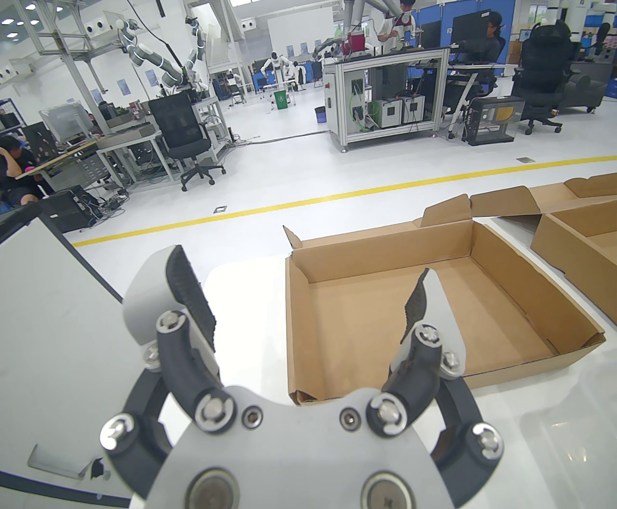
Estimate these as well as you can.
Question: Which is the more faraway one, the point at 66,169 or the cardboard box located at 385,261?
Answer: the point at 66,169

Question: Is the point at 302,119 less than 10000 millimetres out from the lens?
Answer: yes

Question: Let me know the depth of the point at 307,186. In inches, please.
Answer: around 92.6 inches

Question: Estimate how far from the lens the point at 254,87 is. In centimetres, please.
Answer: around 605.2 centimetres

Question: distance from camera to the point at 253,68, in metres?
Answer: around 5.814 metres

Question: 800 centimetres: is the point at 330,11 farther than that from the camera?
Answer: no

